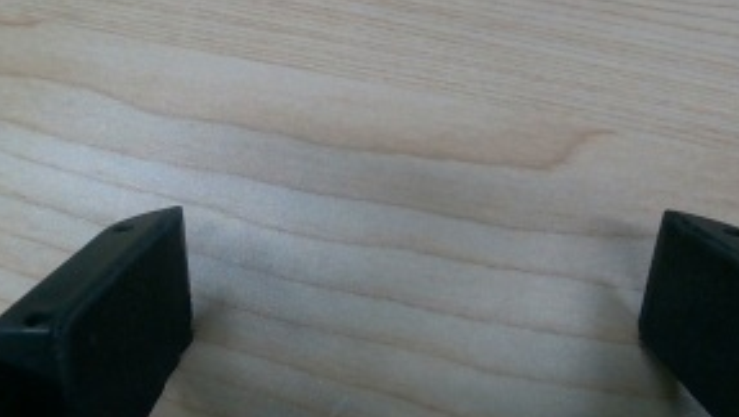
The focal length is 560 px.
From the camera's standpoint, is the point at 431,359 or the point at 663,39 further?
the point at 663,39

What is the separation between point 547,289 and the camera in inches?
4.11

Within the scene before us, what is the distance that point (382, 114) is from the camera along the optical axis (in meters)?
0.123

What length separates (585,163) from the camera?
11.7 centimetres

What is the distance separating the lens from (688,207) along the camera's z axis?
0.113m

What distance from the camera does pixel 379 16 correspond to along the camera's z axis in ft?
0.448

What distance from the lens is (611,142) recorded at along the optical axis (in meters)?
0.120

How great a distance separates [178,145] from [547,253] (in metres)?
0.079

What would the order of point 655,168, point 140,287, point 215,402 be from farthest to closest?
point 655,168 > point 215,402 > point 140,287

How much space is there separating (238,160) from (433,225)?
0.043 meters

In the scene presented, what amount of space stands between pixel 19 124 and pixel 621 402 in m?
0.133

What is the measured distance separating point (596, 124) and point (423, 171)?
0.040 meters

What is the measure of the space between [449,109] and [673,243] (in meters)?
0.056

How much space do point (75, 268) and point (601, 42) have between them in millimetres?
121

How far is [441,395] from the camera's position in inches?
3.74

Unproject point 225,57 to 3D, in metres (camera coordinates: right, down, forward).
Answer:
(-0.034, -0.035, 0.130)

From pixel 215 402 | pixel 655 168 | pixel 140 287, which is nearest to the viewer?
pixel 140 287

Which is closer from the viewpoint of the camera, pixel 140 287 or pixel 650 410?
pixel 140 287

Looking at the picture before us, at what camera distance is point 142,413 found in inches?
2.91

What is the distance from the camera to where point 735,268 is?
71 millimetres

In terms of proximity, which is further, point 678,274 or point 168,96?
point 168,96

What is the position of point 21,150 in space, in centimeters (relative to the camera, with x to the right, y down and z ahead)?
(-7.4, -1.2, 11.8)

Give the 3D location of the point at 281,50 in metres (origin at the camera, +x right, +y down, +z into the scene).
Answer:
(-0.021, -0.037, 0.131)
